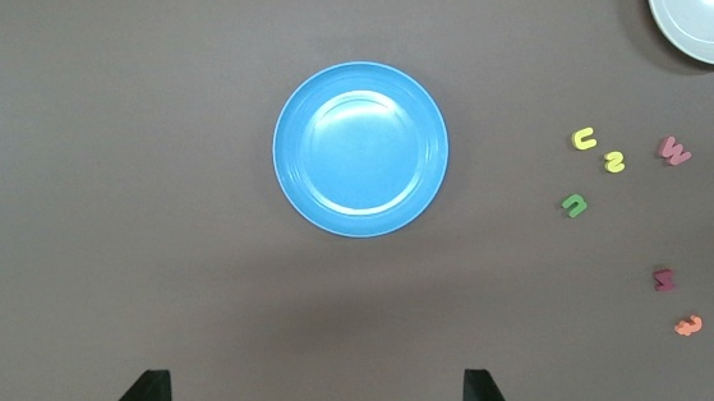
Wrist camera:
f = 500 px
Q: Give the two-axis move, ignoring depth, that centers the gripper on the blue plate located at (362, 137).
[A] right by 2.3 centimetres, up by 9.1 centimetres
[B] left by 2.3 centimetres, up by 9.1 centimetres
[C] right by 2.3 centimetres, down by 9.1 centimetres
[D] left by 2.3 centimetres, down by 9.1 centimetres
A: [A]
Q: Measured only along the gripper's pointing direction, how far away from the fingertips is the blue plate located at (362, 137)?
[A] 42.0 centimetres
[B] 9.8 centimetres
[C] 25.8 centimetres
[D] 15.9 centimetres
A: [A]
